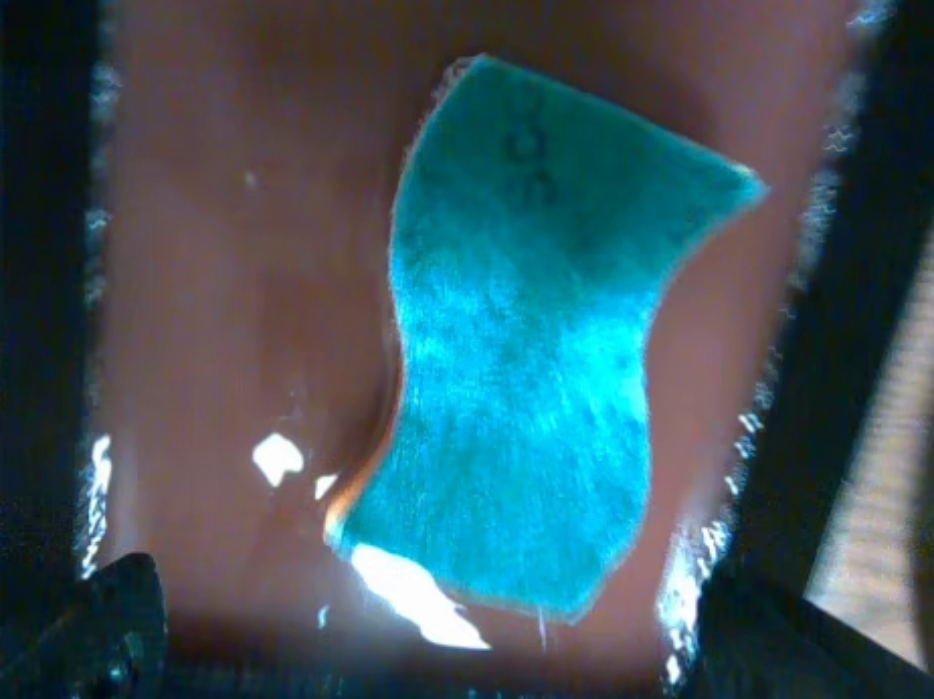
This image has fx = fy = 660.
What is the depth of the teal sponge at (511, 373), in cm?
15.2
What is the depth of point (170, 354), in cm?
16.5
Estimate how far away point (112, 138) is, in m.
0.150
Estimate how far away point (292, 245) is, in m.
0.160
